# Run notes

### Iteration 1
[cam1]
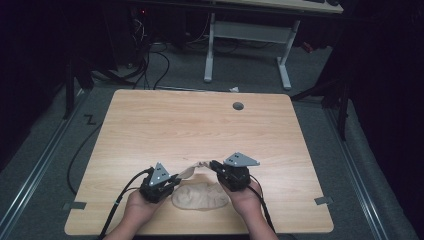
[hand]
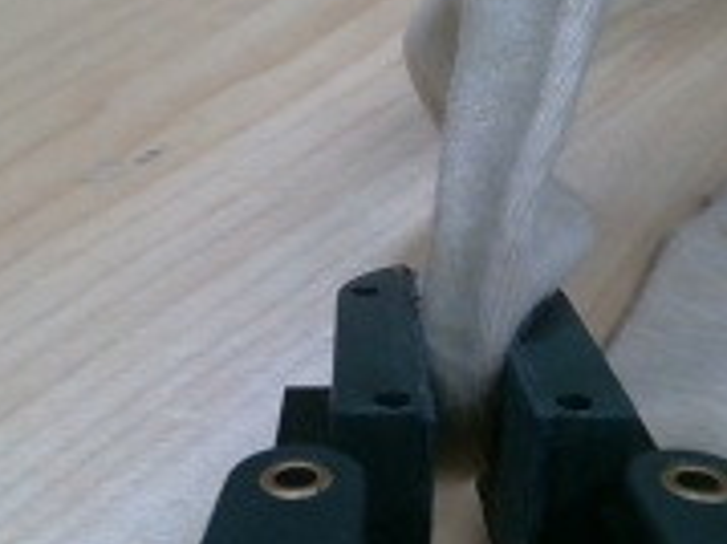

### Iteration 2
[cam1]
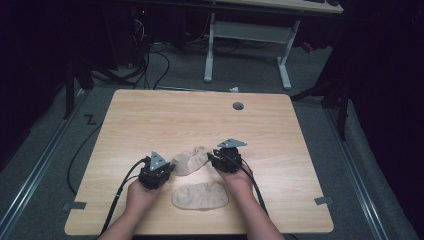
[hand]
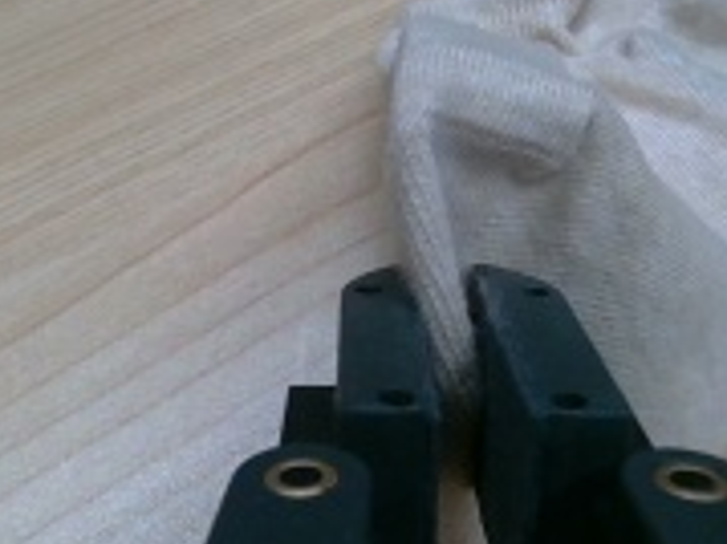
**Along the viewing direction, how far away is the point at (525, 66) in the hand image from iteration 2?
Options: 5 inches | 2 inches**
5 inches

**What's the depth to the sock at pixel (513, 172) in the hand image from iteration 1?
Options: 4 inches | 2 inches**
4 inches

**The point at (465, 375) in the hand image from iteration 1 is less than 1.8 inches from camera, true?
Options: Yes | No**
No

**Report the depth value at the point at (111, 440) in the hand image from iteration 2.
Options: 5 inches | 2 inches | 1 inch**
5 inches

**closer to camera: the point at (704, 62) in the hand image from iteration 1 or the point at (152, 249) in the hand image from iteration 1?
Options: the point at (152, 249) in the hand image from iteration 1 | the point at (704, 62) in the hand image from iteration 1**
the point at (152, 249) in the hand image from iteration 1

